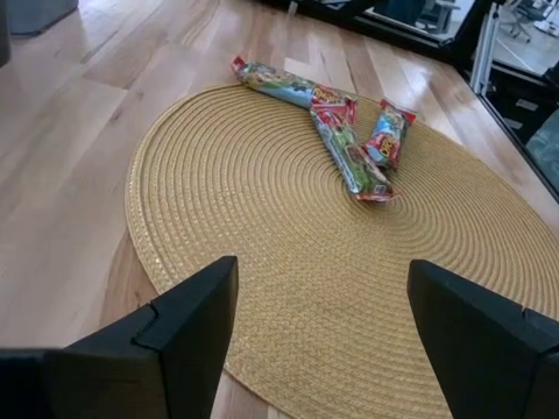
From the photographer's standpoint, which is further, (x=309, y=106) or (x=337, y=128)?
(x=309, y=106)

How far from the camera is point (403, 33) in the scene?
0.663 meters

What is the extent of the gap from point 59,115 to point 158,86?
9.2 cm

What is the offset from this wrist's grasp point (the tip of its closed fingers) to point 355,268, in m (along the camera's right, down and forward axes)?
(0.034, 0.018, 0.134)

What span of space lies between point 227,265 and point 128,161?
190 mm

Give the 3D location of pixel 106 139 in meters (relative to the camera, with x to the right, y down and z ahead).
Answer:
(-0.121, -0.049, 0.270)

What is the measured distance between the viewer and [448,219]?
31.2 centimetres

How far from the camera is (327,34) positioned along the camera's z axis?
0.597 metres

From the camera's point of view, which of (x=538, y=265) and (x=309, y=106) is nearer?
(x=538, y=265)

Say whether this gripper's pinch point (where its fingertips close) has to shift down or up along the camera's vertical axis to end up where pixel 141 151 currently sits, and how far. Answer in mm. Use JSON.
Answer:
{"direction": "up", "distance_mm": 60}

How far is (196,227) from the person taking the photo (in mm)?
231

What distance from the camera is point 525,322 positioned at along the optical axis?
0.066 meters

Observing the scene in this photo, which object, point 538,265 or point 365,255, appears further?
point 538,265

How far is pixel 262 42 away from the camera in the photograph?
49.2 cm

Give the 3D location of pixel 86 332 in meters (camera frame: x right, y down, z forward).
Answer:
(-0.086, 0.055, 0.172)

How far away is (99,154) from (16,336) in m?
0.131

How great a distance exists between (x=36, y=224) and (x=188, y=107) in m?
0.160

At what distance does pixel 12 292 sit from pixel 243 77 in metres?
0.275

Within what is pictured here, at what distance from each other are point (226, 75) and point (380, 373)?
321 mm

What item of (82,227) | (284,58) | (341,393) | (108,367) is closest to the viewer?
(108,367)

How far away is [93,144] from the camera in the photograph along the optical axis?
26.3cm

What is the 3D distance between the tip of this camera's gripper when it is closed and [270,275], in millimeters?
115

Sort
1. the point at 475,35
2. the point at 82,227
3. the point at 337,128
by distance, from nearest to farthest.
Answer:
the point at 82,227
the point at 337,128
the point at 475,35

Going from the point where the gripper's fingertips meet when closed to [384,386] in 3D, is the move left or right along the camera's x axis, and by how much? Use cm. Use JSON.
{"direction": "right", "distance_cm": 3.9}

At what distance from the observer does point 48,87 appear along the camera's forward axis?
29.5 cm

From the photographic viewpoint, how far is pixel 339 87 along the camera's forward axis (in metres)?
0.457

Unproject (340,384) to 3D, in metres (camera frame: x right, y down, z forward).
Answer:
(0.030, 0.087, 0.184)
